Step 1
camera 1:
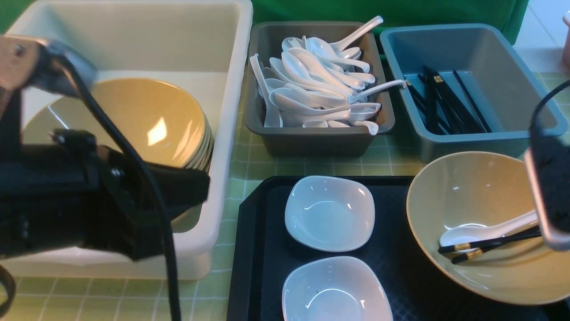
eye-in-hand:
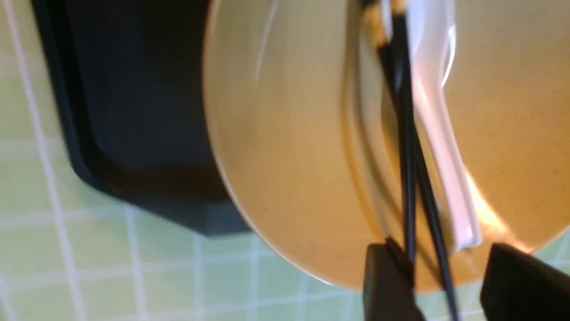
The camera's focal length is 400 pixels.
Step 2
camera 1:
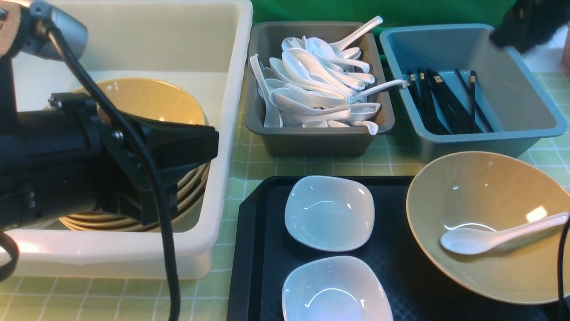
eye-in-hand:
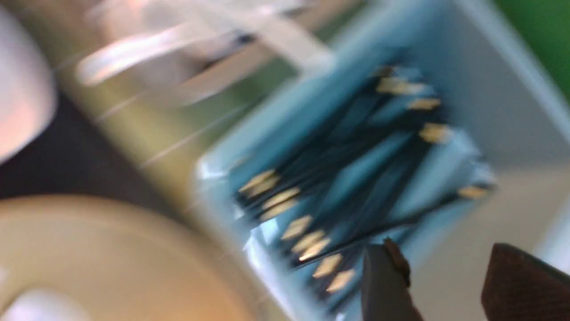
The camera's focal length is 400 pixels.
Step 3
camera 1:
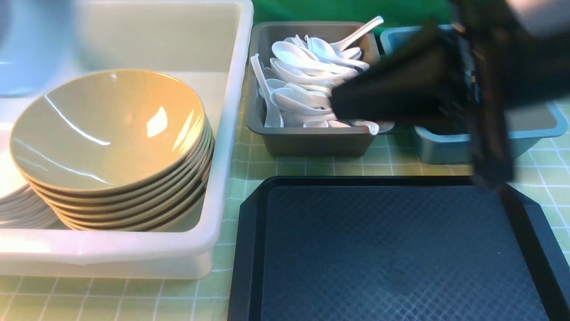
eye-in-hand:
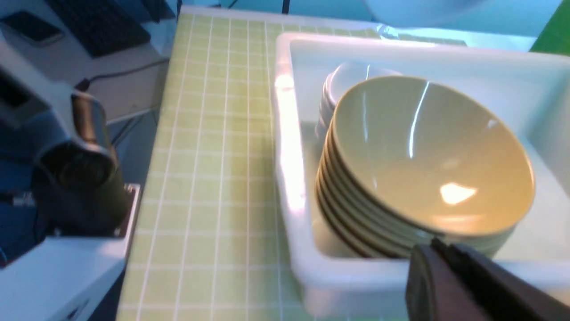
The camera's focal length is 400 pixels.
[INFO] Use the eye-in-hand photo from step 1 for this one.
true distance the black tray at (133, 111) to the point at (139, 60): 2.8 cm
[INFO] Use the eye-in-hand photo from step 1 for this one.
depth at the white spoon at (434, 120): 20.4 cm
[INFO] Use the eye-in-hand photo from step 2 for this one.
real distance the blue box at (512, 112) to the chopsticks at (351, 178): 16.2 cm
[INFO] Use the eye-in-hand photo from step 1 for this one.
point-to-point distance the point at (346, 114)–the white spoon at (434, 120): 4.6 cm
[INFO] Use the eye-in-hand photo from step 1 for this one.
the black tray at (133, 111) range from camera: 22.4 cm
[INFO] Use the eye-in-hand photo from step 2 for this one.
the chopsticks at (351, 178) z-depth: 36.1 cm
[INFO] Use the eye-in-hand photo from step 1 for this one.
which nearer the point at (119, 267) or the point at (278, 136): the point at (278, 136)
